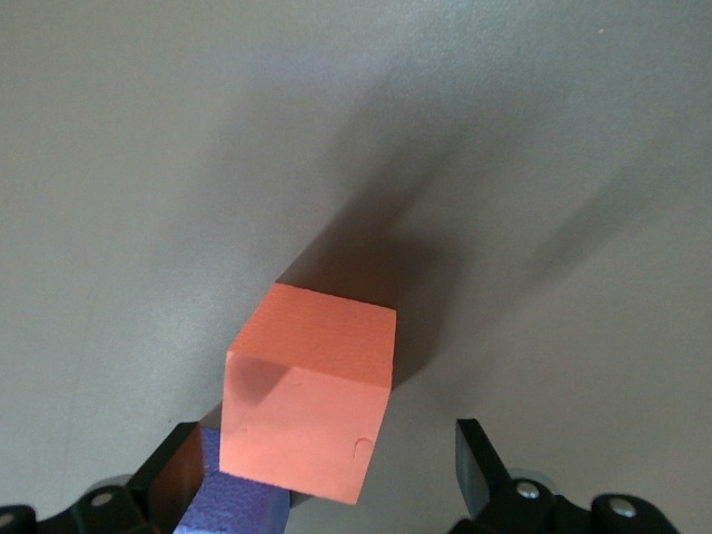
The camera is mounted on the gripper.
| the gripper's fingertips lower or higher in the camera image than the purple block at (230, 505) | Higher |
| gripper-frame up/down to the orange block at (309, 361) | 2.7 centimeters up |
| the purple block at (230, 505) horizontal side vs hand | Left |
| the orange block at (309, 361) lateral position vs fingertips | 0.7 centimeters left |
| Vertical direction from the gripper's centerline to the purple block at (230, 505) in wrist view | Down |
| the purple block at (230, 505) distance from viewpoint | 21.1 centimeters |
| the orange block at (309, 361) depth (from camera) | 15.7 centimeters |
